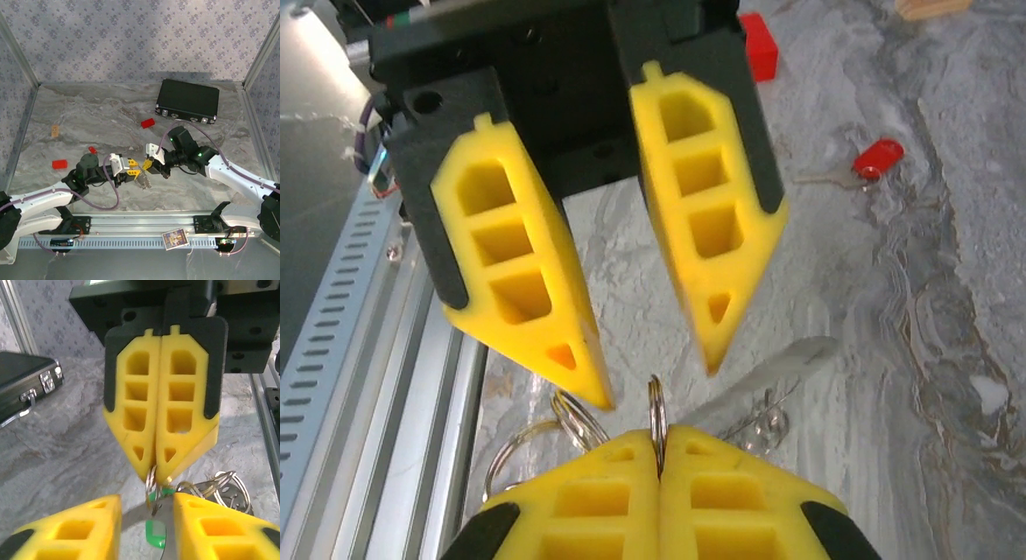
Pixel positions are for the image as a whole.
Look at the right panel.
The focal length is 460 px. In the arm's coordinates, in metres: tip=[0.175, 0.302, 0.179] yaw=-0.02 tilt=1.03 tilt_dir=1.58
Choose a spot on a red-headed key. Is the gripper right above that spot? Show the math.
Red-headed key: pixel (877, 157)
Going straight down, the gripper lands at: (675, 528)
Gap right in the image ≈ 0.160 m
Gap up in the image ≈ 0.239 m
Image right, in the arm's axes = (cos(yaw), sin(yaw)) = (cos(-0.02), sin(-0.02)) = (1.000, -0.020)
Image up, in the arm's axes = (-sin(yaw), cos(yaw)) = (0.020, 1.000)
Move = gap right × image right + gap up × image up = 0.160 × (1.000, -0.020) + 0.239 × (0.020, 1.000) = (0.165, 0.236) m
Goal = tip + move = (0.175, 0.302) + (0.165, 0.236) = (0.340, 0.538) m
Length of the move = √(0.165² + 0.236²) = 0.288 m
Lined up (within 0.02 m)? 0.288 ≥ 0.02, so no
